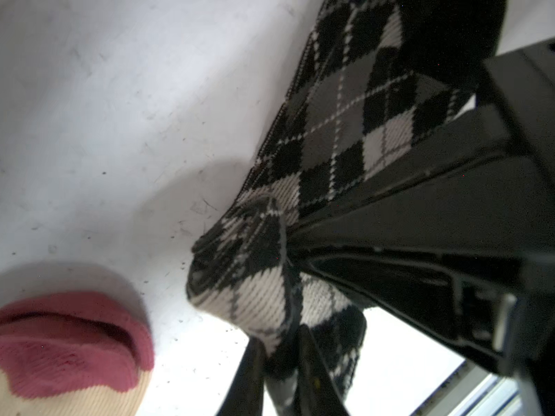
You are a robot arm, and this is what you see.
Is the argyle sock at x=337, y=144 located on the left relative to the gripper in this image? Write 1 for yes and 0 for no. 0
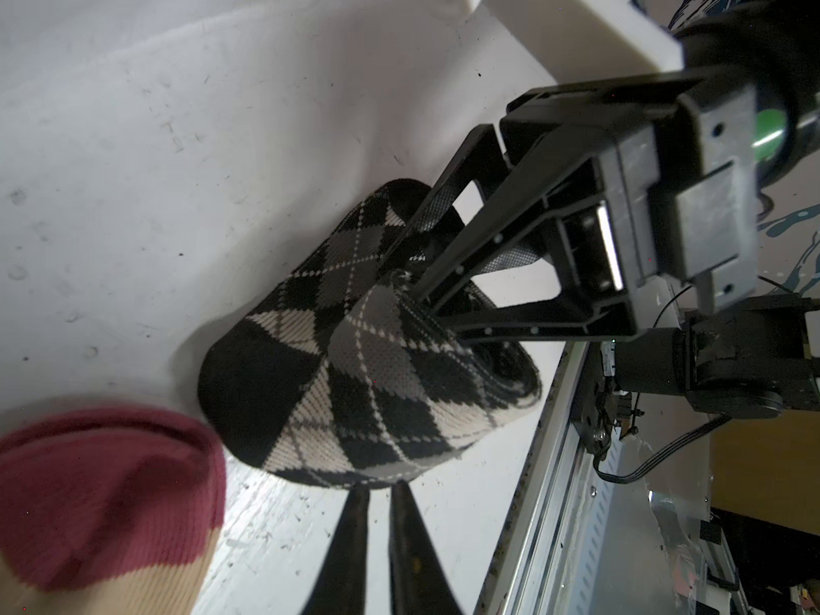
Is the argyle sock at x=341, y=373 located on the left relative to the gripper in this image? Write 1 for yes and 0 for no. 1
